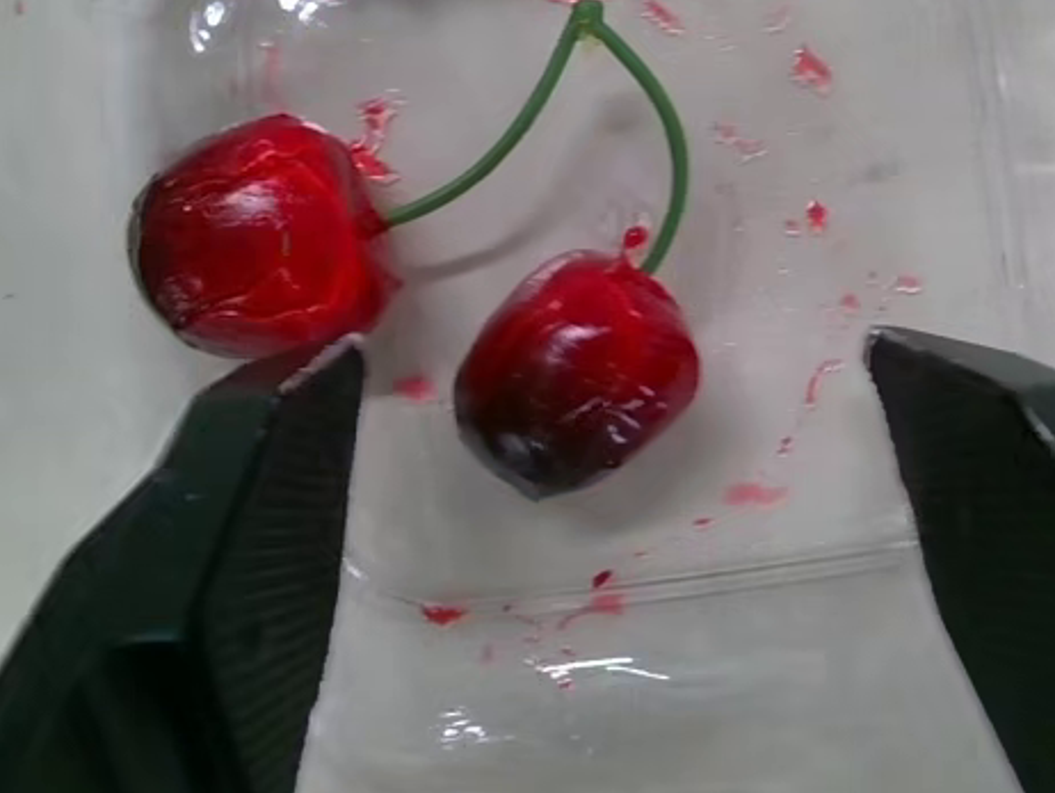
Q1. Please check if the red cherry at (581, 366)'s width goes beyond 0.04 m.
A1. No

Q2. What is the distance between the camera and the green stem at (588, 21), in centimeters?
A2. 11.6 cm

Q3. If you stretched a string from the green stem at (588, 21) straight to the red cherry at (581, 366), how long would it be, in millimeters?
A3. 46 mm

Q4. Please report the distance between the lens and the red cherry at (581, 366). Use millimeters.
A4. 99 mm

